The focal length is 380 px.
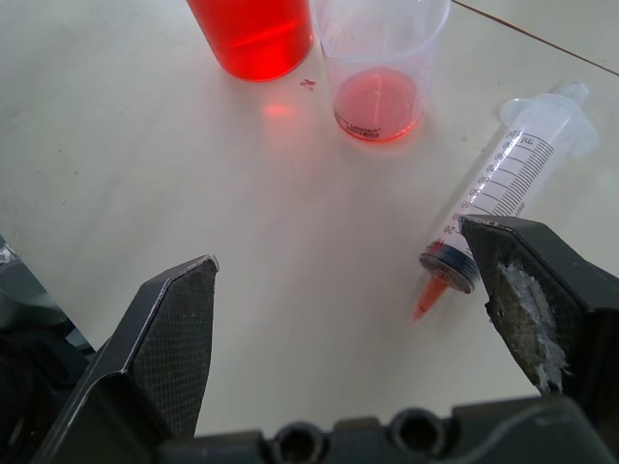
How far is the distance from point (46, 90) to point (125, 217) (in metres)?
0.150

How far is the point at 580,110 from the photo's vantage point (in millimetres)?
252

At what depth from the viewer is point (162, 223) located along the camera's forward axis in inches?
10.51

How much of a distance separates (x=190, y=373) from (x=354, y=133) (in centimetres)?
22.0

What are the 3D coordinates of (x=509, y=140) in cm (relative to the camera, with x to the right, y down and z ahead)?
(12.5, -5.6, 23.4)

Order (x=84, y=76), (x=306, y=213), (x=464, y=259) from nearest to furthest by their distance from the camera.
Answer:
(x=464, y=259) → (x=306, y=213) → (x=84, y=76)

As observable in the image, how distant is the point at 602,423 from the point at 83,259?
28.9 centimetres

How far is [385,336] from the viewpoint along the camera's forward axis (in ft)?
0.726

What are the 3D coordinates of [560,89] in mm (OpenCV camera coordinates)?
(174, -97, 261)

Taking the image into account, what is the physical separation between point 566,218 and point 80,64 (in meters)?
0.389

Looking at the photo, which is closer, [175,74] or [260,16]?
[260,16]

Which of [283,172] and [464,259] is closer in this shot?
[464,259]

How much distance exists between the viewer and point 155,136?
0.293m

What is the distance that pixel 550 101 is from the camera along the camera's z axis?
251 millimetres

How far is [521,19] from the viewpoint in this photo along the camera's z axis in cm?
29.0

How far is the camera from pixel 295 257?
0.244 metres

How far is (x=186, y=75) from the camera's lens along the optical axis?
310 mm
